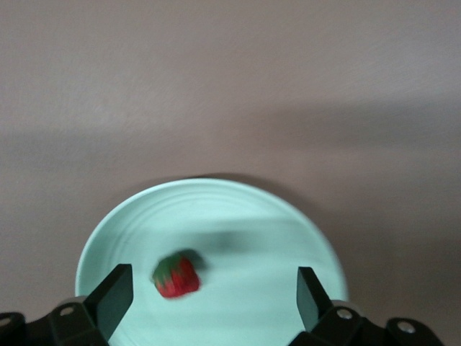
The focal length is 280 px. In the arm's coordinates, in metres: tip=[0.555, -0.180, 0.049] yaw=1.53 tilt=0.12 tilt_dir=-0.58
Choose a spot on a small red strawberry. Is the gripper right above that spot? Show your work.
Small red strawberry: at (175, 277)
Spot straight below the gripper: (223, 245)
Gap right in the picture ≈ -0.032 m
Gap up in the picture ≈ -0.015 m
Picture right, in the arm's axes = (cos(yaw), sin(yaw)) = (cos(1.53), sin(1.53)) = (0.041, 0.999)
Picture up, in the arm's axes = (-sin(yaw), cos(yaw)) = (-0.999, 0.041)
Move = gap right · picture right + gap up · picture up = -0.032 · (0.041, 0.999) + (-0.015) · (-0.999, 0.041) = (0.014, -0.033) m
Goal = tip + move = (0.555, -0.180) + (0.014, -0.033) = (0.569, -0.213) m
Length of the move = √(0.014² + (-0.033)²) = 0.036 m
Lined up (within 0.02 m)? 0.036 ≥ 0.02, so no
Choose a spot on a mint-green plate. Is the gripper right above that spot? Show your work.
Mint-green plate: at (252, 238)
Spot straight below the gripper: (223, 245)
Gap right in the picture ≈ 0.022 m
Gap up in the picture ≈ 0.006 m
Picture right, in the arm's axes = (cos(yaw), sin(yaw)) = (cos(1.53), sin(1.53)) = (0.041, 0.999)
Picture up, in the arm's axes = (-sin(yaw), cos(yaw)) = (-0.999, 0.041)
Move = gap right · picture right + gap up · picture up = 0.022 · (0.041, 0.999) + 0.006 · (-0.999, 0.041) = (-0.005, 0.022) m
Goal = tip + move = (0.555, -0.180) + (-0.005, 0.022) = (0.550, -0.158) m
Length of the move = √((-0.005)² + 0.022²) = 0.023 m
Lined up (within 0.02 m)? 0.023 ≥ 0.02, so no
